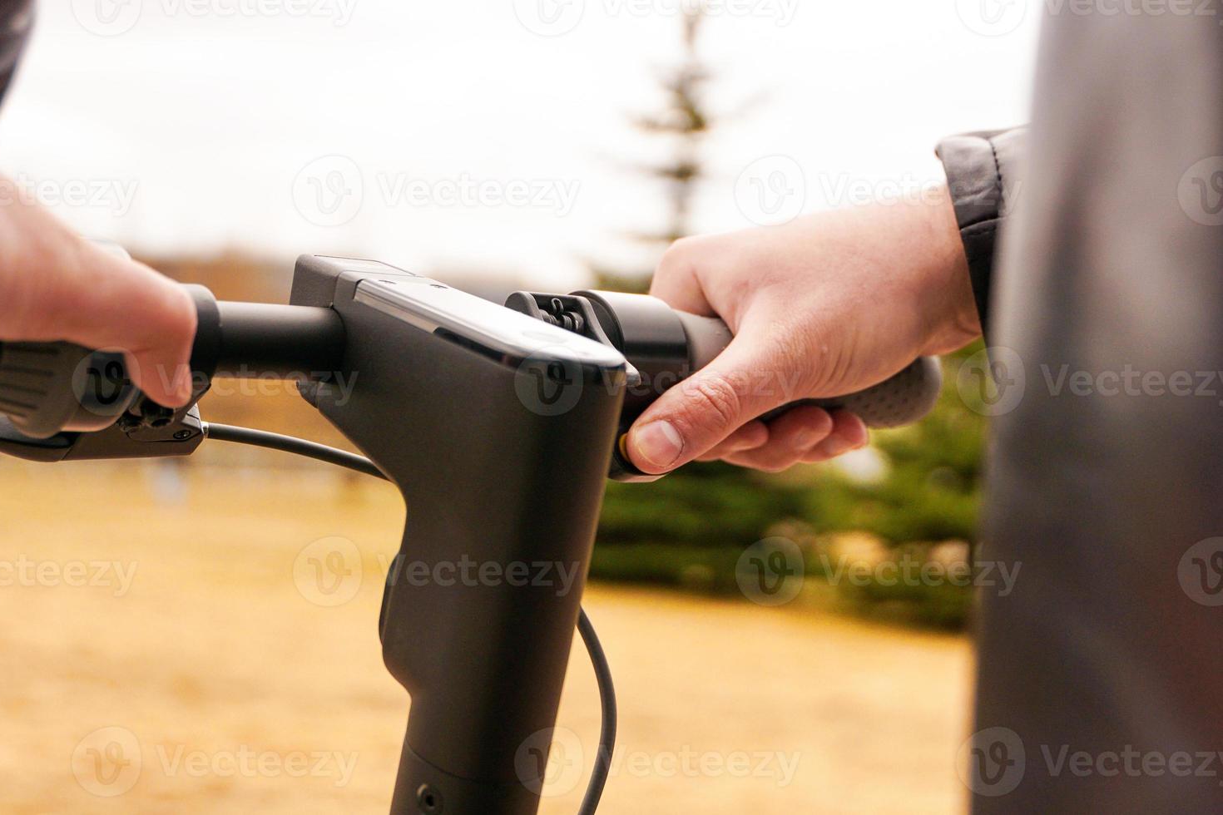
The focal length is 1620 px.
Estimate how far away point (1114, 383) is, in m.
0.354
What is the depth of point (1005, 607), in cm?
36.4
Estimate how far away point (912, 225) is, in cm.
63.0
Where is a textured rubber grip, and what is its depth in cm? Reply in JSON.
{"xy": [864, 404], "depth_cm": 62.0}
